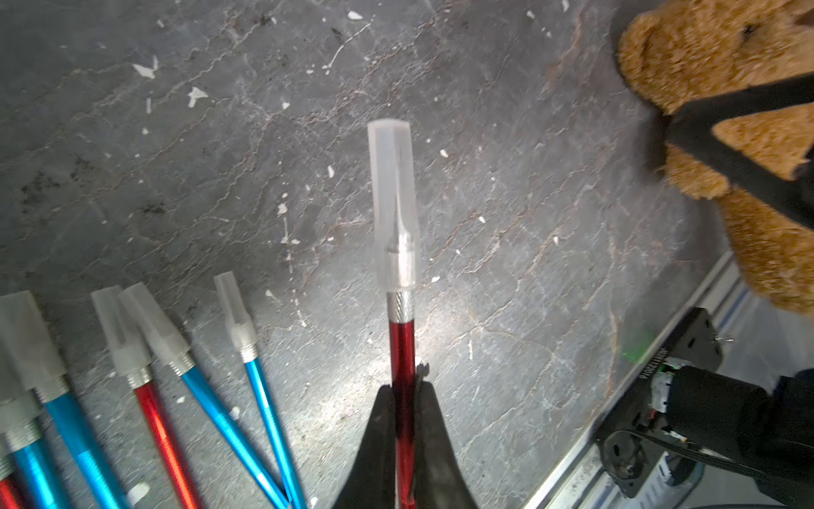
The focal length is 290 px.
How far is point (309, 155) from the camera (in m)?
0.178
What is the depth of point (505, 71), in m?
0.234
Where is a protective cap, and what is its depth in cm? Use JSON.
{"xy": [125, 342], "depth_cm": 13.6}
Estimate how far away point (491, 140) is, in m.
0.227
